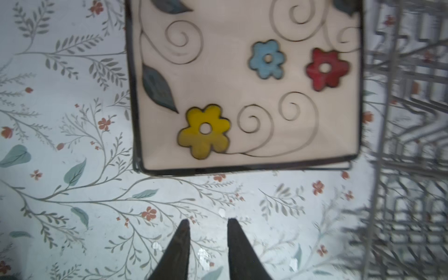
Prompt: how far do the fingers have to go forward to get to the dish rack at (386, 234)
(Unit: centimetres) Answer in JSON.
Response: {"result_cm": 6.8}

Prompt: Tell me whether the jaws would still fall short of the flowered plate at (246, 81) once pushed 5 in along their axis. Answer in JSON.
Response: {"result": false}

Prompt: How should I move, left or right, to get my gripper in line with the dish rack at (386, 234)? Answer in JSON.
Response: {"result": "right"}

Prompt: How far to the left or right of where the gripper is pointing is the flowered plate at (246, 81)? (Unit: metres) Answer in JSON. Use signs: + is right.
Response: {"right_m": 0.036}

